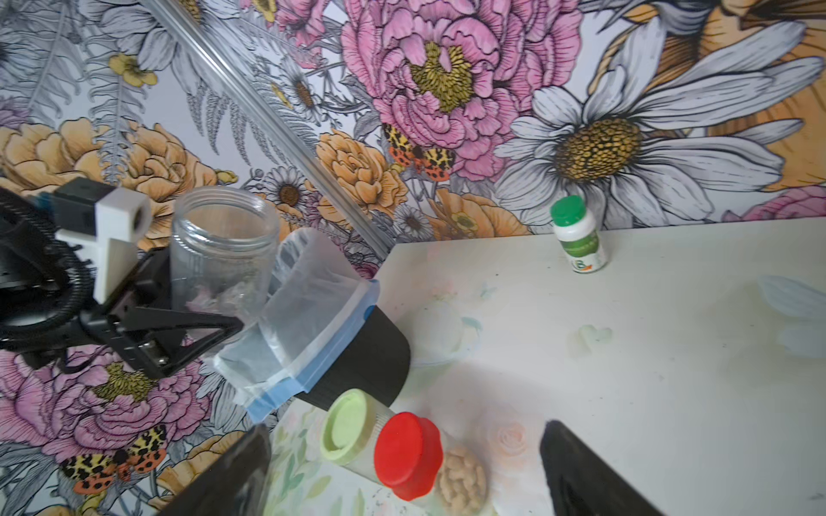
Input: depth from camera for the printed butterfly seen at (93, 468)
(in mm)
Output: About 554 mm.
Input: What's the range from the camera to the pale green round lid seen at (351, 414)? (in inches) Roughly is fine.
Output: About 14 in.
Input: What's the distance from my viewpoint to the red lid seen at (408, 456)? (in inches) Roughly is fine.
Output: About 11 in.
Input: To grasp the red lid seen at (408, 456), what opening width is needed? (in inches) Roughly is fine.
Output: About 3 in.
